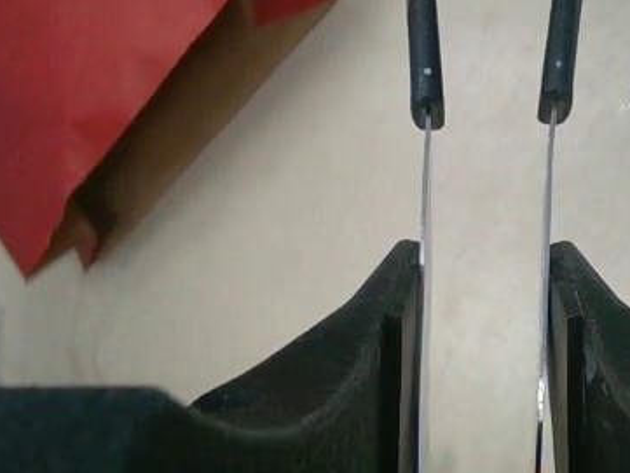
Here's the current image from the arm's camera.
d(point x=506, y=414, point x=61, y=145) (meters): 0.240
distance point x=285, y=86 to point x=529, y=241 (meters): 0.144
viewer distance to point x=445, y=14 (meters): 0.309
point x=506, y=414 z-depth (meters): 0.322
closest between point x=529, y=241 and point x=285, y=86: point x=529, y=241
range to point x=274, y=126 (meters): 0.380
